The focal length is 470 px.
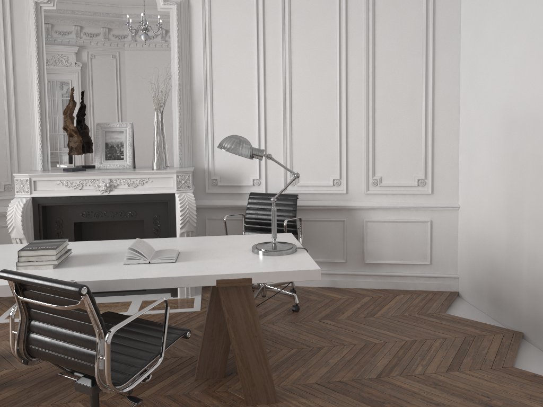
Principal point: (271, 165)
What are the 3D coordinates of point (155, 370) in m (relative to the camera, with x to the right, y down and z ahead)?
(-0.71, 1.27, 2.89)

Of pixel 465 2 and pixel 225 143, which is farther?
pixel 465 2

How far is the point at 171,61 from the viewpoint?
442 cm

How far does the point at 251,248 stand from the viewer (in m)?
2.86

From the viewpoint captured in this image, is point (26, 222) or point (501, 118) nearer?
point (501, 118)

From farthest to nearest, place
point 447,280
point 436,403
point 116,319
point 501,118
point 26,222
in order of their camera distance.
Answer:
point 447,280
point 26,222
point 501,118
point 436,403
point 116,319

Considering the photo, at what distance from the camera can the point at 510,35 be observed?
11.2ft

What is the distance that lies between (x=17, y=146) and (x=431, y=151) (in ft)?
12.4

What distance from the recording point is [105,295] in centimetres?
423

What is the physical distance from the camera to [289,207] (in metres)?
4.04

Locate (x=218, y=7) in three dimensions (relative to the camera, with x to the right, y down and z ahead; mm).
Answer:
(-501, -1485, 4410)

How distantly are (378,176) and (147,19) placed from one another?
259 centimetres

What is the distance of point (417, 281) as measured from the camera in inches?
169

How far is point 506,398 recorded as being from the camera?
254 cm

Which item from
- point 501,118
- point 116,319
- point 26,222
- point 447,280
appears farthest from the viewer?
point 447,280

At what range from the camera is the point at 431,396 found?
2567 millimetres

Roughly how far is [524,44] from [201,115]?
2757 mm

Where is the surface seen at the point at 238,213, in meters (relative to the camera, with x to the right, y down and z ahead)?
(-0.29, 0.43, 4.15)

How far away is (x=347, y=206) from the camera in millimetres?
4329

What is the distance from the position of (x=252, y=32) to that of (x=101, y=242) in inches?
93.3

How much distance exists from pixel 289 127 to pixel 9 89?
2573 mm

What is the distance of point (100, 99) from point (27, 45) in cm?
81
